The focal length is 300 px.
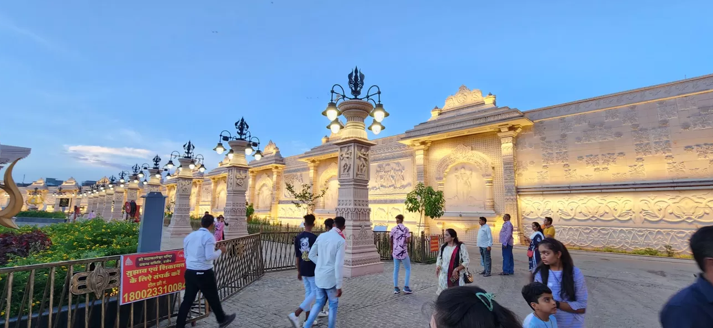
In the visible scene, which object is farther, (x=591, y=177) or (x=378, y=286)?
(x=591, y=177)

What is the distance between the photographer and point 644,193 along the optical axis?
10802 millimetres

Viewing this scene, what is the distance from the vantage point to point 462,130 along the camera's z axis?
1443cm

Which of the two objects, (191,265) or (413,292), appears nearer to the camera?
(191,265)

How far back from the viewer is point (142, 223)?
5175 mm

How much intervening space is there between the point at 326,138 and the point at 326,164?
198 cm

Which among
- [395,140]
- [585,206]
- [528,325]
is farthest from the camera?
[395,140]

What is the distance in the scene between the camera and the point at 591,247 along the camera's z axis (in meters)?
11.5

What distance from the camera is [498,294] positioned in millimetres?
6232

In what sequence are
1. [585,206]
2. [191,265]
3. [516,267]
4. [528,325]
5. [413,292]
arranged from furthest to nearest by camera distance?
[585,206] > [516,267] > [413,292] > [191,265] > [528,325]

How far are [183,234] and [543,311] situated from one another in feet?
62.1

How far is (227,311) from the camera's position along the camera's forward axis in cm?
513

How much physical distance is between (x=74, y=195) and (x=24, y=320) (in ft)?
213

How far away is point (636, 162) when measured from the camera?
36.5ft

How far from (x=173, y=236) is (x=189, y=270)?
48.6 feet

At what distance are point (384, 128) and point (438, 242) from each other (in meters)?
4.05

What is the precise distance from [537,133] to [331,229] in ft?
40.5

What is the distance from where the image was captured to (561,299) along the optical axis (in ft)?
8.52

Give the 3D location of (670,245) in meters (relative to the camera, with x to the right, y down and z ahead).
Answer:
(10.91, 2.83, 10.26)

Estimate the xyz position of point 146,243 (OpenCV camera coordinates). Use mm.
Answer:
(-3580, 1359, 5193)

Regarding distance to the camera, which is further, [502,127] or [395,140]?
[395,140]

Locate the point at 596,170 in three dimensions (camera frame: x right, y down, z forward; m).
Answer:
(9.55, 0.26, 11.79)

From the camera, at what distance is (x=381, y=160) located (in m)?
18.7
